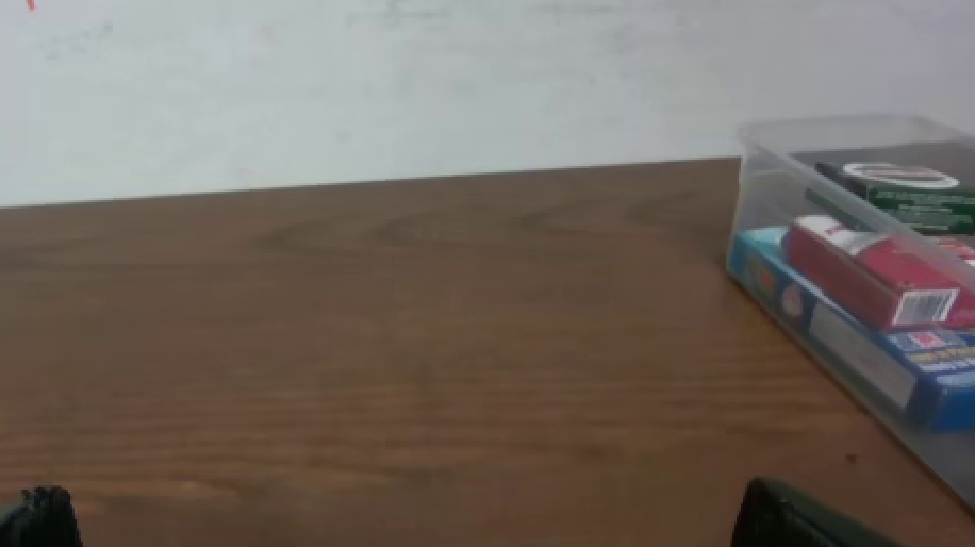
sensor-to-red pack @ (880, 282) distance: 0.35 m.
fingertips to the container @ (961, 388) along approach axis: 0.18 m.
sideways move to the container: Right 0.25 m.
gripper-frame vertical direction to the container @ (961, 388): Down.
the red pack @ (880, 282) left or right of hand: Right.
